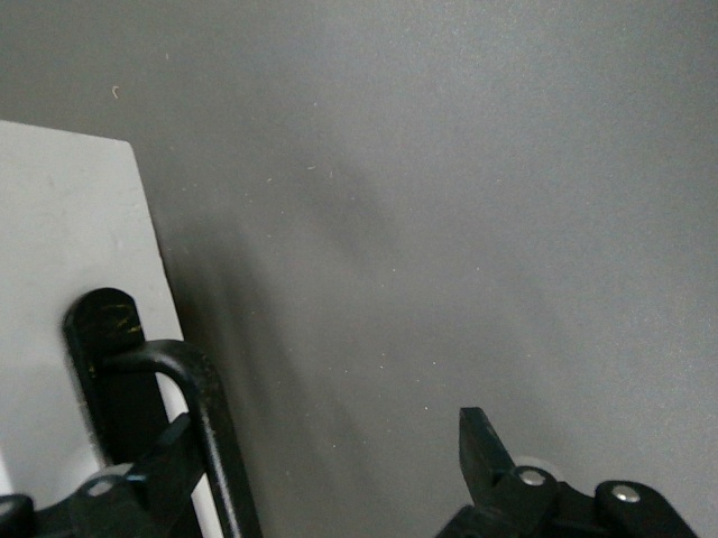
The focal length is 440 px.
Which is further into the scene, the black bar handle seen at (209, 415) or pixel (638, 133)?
In terms of distance to the camera, between the black bar handle seen at (209, 415) and pixel (638, 133) the larger belongs to pixel (638, 133).
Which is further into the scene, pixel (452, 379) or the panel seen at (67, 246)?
In terms of distance to the camera, between pixel (452, 379) and the panel seen at (67, 246) the larger belongs to pixel (452, 379).
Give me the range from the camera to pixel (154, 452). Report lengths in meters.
Relative to the camera, pixel (154, 452) sits at a depth of 0.123 meters.
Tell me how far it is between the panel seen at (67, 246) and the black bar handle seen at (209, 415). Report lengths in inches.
The real-world distance between the panel seen at (67, 246) and the black bar handle seen at (209, 415) is approximately 2.6 inches.
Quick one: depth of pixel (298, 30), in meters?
From the lens, pixel (298, 30) is about 0.261 meters away.
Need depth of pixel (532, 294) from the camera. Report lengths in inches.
The distance between the lens and pixel (532, 294) is 10.2 inches.
